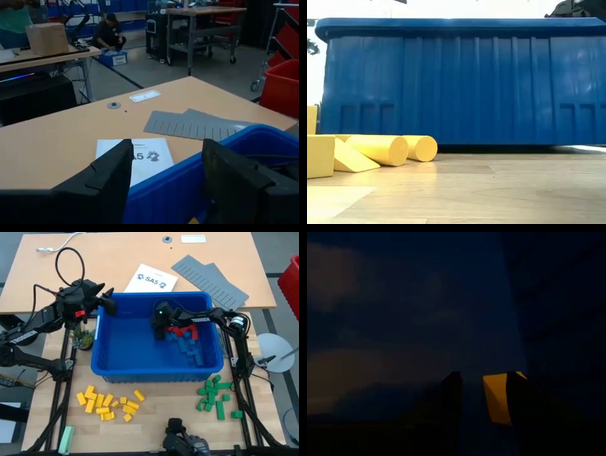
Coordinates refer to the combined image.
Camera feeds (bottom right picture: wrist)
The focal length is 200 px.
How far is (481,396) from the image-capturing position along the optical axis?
13.3 cm

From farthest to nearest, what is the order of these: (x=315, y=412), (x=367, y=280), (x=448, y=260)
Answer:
(x=448, y=260)
(x=367, y=280)
(x=315, y=412)

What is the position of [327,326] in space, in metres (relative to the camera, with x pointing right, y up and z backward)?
(-0.068, 0.009, -0.108)

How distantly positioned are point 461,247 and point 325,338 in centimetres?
11.2

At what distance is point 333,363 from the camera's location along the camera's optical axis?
10.5 centimetres

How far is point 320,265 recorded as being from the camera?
11.6cm

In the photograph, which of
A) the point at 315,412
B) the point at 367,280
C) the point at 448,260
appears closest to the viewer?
the point at 315,412

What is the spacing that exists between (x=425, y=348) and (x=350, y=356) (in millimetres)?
44

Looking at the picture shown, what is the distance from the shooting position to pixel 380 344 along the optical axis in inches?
4.57

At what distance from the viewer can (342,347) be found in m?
0.11

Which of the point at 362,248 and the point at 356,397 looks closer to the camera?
the point at 356,397

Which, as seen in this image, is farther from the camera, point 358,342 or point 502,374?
point 502,374

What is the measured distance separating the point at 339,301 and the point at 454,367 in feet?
0.26

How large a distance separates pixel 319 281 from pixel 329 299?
0.01 metres

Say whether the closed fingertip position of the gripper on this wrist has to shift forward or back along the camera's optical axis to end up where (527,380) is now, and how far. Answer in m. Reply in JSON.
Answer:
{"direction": "back", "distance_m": 0.021}

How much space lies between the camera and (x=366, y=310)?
0.386 feet

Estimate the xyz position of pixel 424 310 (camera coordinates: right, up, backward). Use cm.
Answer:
(-2.1, 2.3, -13.9)

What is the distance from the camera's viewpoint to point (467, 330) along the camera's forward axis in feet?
0.48

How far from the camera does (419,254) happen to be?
0.14 metres

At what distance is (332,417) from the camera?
0.10 meters

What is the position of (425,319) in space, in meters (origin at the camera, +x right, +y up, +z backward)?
(-0.021, 0.017, -0.138)

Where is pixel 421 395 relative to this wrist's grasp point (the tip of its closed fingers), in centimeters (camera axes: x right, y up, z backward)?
(-3.4, -1.1, -1.2)

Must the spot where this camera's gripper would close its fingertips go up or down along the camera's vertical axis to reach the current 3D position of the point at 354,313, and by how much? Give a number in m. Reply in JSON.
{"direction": "up", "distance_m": 0.036}

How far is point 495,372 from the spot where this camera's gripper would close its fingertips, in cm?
3.7

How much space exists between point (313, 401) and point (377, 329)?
4.7 cm

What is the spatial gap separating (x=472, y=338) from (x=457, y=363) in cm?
2.2
